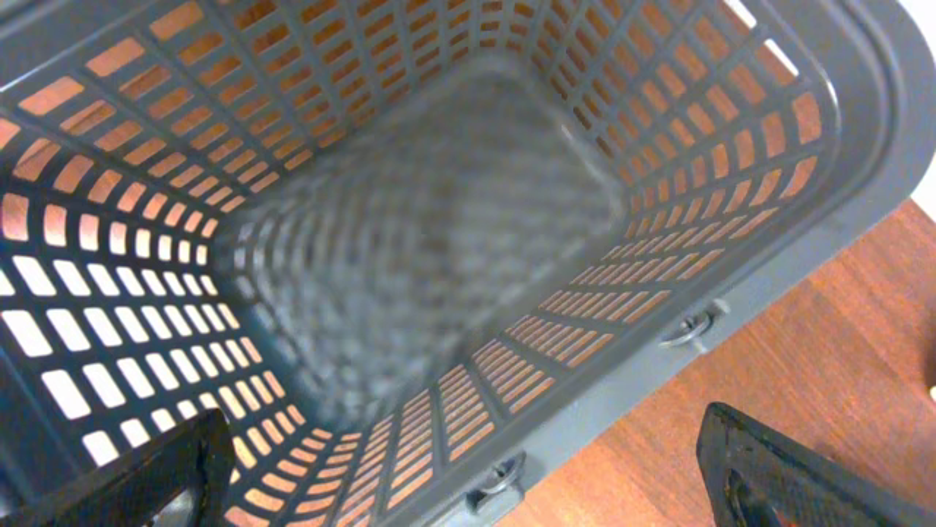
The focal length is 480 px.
Prompt: is the grey basket seen at (742,117) left of the jaws
1: Yes
2: No
Response: 2

Prompt: I need the approach-axis distance from the fingertips to the grey basket seen at (742,117).
1: 12.8 centimetres
2: 23.5 centimetres
Response: 2

Prompt: To aim straight at the grey basket seen at (742,117), how far up or down in the gripper's own frame should the gripper travel?
1: down: 2.5 centimetres
2: up: 2.5 centimetres
Response: 2

